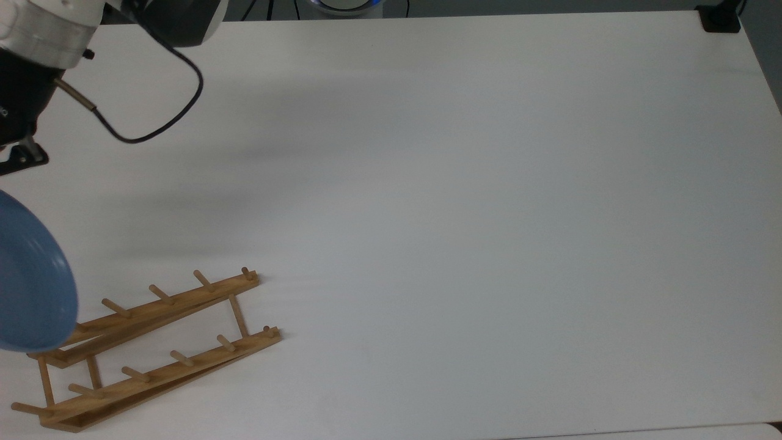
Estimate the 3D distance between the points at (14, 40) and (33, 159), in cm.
11.7
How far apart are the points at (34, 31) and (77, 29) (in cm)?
3.3
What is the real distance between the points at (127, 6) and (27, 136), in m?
0.162
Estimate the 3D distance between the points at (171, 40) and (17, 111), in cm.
16.0
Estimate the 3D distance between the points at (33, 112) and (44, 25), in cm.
9.4
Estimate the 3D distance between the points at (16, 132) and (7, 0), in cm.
12.4
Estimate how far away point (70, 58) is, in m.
0.500
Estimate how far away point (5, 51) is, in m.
0.490
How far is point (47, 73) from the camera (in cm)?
51.9
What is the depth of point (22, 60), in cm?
49.9
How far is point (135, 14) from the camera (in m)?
0.557
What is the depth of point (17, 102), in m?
0.497
